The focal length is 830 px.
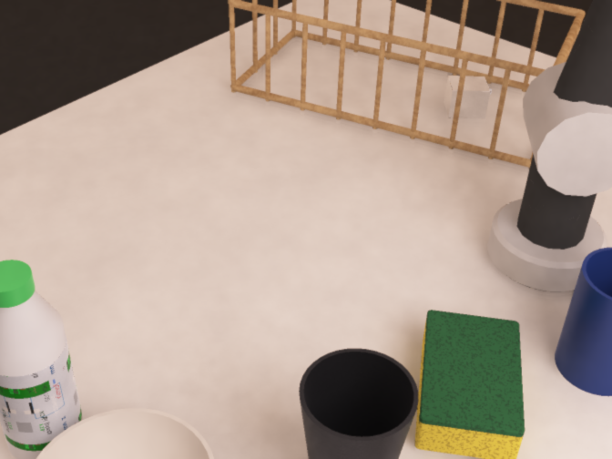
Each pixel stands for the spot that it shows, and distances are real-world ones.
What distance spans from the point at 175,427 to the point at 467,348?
0.746 feet

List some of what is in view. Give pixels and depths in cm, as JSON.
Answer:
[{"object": "sponge", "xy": [470, 386], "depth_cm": 61.0}, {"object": "block", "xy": [471, 96], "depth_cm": 96.8}, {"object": "mug", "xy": [609, 325], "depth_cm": 61.0}, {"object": "bottle", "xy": [25, 360], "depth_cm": 52.9}]

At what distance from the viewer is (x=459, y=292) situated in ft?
2.44

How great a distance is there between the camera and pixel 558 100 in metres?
0.67

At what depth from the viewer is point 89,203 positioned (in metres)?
0.83

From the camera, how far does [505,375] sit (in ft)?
2.03

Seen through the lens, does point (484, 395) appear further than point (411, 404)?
Yes

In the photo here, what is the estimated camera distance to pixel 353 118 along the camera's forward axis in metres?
0.96

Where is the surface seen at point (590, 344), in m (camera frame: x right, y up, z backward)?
(0.217, -0.088, -0.630)

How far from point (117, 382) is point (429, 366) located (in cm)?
24.0

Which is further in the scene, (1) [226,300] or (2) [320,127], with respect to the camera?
(2) [320,127]

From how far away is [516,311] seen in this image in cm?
72.7

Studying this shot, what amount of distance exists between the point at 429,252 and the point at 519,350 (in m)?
0.17

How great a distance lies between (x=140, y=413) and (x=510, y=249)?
1.163 ft

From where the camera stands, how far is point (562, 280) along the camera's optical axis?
73.5 centimetres

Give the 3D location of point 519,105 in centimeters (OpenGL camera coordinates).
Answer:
(26.2, 15.3, -101.6)

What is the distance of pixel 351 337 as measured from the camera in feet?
2.29

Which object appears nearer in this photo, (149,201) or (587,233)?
(587,233)
